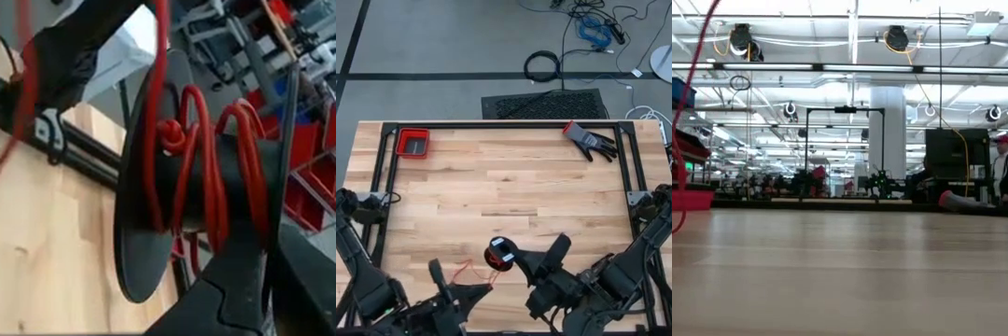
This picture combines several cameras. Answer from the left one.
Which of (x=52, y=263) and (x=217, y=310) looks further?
(x=52, y=263)

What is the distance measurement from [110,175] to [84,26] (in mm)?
299

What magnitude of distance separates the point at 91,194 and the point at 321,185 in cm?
300.9

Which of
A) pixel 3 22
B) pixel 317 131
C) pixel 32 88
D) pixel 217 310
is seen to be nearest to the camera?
pixel 217 310

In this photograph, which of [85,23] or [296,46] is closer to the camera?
[85,23]

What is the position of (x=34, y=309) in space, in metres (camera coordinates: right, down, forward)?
(-0.151, 0.163, 0.535)

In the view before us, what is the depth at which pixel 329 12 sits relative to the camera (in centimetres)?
485.5

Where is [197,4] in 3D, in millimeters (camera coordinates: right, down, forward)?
(217, -1156, 3139)

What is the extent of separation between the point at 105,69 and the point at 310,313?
192.2 cm

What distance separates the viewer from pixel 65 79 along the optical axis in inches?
23.53

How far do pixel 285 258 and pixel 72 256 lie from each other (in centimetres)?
57.7

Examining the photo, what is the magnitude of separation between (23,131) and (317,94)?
3.120m

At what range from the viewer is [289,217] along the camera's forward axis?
360.0cm

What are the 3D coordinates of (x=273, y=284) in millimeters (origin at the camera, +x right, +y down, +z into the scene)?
(21, 23, 87)

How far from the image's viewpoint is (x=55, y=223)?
636mm

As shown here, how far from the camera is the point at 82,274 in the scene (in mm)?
628

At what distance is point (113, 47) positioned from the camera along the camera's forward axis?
1.799 m

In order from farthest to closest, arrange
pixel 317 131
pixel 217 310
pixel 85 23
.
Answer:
1. pixel 317 131
2. pixel 85 23
3. pixel 217 310

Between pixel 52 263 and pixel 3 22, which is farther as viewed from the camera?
pixel 3 22

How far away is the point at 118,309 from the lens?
650 mm

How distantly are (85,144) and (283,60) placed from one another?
10.606ft

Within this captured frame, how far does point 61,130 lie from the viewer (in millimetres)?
711

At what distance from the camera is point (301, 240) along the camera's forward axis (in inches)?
3.52
